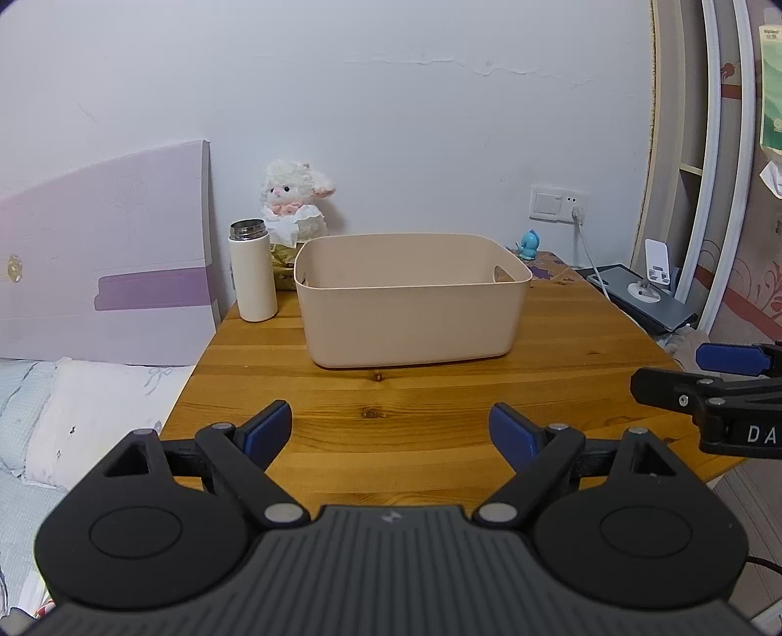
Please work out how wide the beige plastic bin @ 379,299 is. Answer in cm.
26.1 cm
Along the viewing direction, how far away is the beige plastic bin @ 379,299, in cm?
38.8 cm
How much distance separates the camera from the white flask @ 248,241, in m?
0.484 m
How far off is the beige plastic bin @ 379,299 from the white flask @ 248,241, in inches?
9.1 in
